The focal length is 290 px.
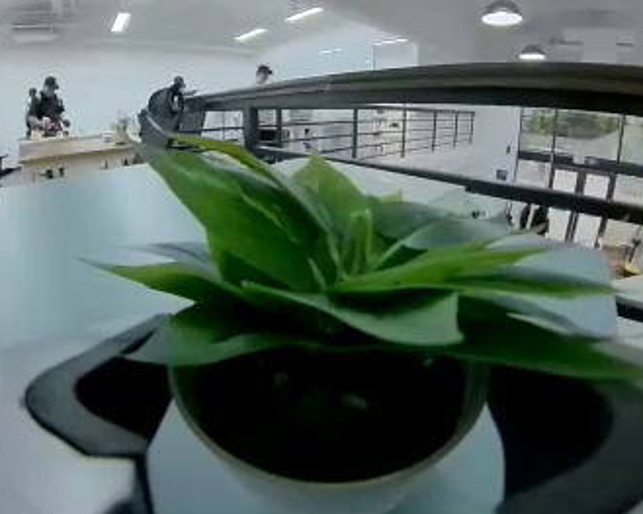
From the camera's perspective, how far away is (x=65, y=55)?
4128 mm

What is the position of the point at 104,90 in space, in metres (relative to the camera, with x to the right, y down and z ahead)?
(-5.037, -3.469, 5.095)

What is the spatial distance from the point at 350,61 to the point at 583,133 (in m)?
5.796

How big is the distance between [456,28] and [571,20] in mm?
2332

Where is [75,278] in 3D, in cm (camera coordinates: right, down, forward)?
(-27.5, 3.8, 28.6)

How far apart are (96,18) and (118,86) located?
163.8 centimetres

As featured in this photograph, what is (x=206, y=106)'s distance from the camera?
1163 millimetres

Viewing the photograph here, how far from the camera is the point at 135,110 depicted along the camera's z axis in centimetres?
580.3

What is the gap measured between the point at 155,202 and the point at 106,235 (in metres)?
0.166

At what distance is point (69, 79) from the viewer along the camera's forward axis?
14.613ft

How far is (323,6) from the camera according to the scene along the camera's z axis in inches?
101.01

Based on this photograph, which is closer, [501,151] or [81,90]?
[81,90]

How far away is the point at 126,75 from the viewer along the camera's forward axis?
5226mm

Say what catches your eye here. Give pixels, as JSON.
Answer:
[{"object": "pot", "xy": [331, 362]}]

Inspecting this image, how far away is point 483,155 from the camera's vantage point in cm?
679.9

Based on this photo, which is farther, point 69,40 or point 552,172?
point 552,172

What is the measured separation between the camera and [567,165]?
5.676 m
